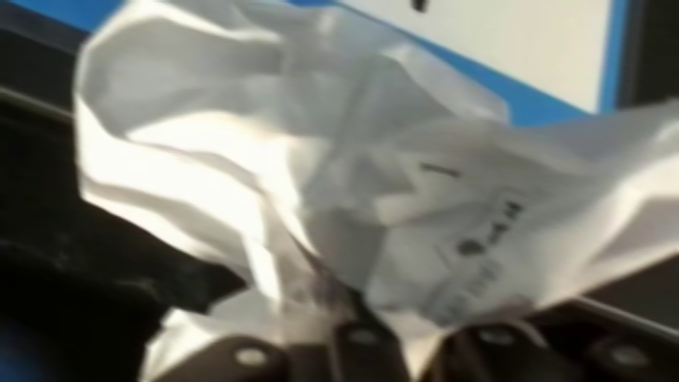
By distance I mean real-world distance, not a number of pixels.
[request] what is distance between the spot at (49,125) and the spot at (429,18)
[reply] 11.6 centimeters.
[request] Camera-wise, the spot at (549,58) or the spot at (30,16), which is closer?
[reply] The spot at (30,16).
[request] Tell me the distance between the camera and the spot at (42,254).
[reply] 54.1 centimeters.
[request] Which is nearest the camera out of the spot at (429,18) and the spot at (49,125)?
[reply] The spot at (49,125).
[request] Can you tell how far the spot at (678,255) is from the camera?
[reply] 26.5 centimeters.
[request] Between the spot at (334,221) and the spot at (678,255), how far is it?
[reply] 15.8 centimeters.
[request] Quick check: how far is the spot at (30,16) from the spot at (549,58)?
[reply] 15.7 centimeters.
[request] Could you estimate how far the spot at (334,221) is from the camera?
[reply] 14.8 centimeters.
